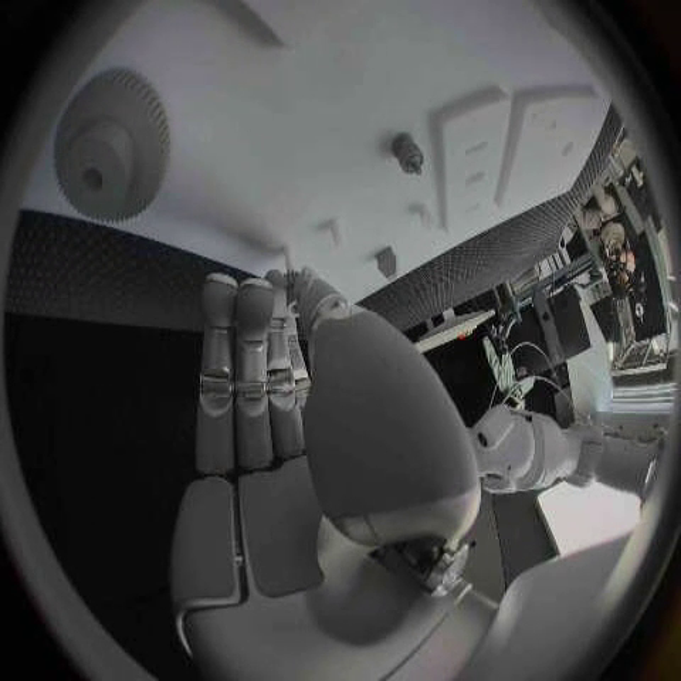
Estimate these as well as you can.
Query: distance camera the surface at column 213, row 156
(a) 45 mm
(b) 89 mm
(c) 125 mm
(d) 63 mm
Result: d
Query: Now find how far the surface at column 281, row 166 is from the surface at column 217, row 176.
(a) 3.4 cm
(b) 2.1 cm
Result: a
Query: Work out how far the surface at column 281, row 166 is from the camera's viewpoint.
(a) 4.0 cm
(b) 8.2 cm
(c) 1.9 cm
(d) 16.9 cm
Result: b
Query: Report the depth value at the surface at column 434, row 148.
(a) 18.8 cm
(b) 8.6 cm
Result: b
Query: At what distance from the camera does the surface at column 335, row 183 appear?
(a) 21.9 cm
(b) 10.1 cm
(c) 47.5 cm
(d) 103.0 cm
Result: b
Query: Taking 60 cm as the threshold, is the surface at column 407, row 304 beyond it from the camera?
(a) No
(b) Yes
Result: a
